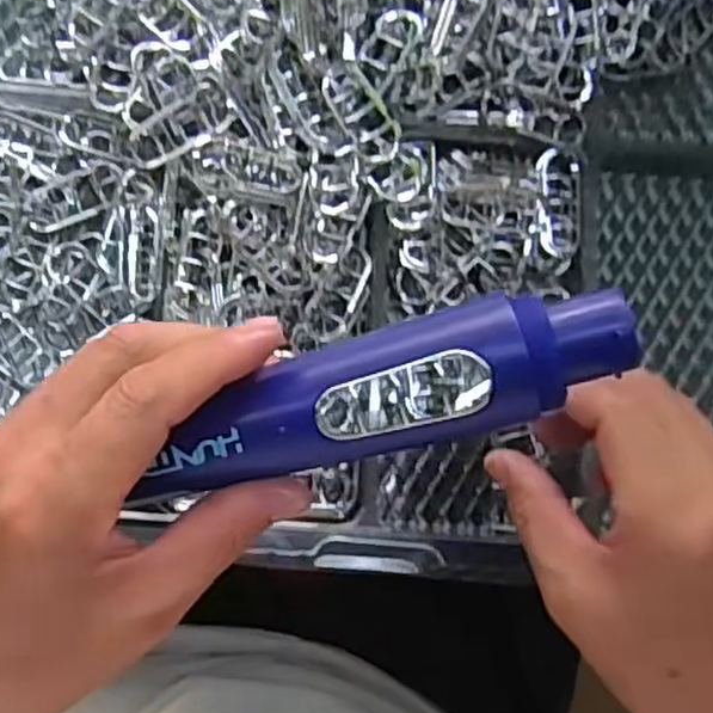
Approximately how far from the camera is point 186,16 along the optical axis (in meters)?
0.395

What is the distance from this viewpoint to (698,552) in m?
0.292

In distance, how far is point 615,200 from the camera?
46.9 centimetres

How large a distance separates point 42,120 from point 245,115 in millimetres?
101

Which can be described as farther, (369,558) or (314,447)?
(369,558)

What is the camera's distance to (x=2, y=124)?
378 millimetres

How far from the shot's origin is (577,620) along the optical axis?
318 millimetres

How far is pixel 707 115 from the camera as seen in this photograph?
493mm

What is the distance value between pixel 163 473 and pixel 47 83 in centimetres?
24.7

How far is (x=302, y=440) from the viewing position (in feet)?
0.819

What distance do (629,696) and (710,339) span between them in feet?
0.709

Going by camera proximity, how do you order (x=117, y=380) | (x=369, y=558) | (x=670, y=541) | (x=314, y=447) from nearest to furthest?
(x=117, y=380) → (x=314, y=447) → (x=670, y=541) → (x=369, y=558)

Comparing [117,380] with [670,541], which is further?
[670,541]

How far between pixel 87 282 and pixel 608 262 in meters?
0.267

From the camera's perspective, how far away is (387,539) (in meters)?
0.383

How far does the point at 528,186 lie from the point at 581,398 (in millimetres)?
144

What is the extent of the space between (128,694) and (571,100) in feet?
1.239

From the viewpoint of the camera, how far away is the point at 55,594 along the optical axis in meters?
0.214

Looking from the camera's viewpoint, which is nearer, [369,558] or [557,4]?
[369,558]

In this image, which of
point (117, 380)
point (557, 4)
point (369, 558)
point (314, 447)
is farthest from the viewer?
point (557, 4)

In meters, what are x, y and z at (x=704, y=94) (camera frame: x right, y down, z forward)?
(0.179, -0.140, 0.495)

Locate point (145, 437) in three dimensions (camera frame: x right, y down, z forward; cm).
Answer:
(-5.9, 2.2, 21.8)

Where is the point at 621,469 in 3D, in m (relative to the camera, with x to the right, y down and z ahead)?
(0.088, 0.040, 0.312)
